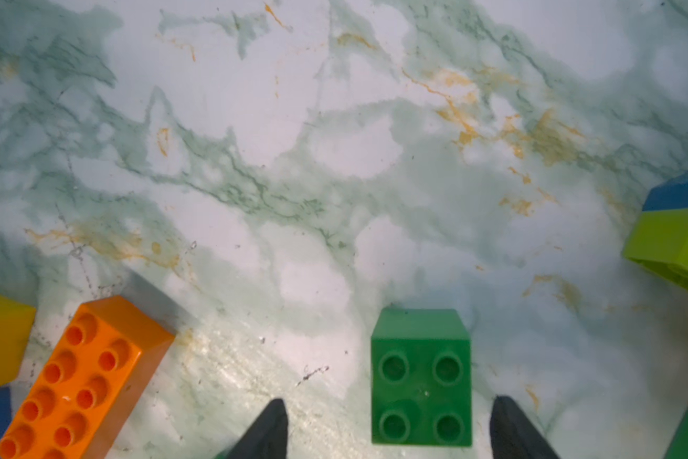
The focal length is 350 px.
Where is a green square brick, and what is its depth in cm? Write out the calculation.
Location: (421, 377)
Opposite edges: (372, 377), (471, 376)
Size in the image = √((471 − 372)² + (377 − 376)²) = 99 px
Actual size ≈ 3.1 cm
Depth = focal length × actual size / size in the image = 350 × 3.1 / 99 = 11.0 cm
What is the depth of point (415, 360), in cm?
11.3
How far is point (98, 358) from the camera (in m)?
0.136
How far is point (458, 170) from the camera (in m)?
0.149
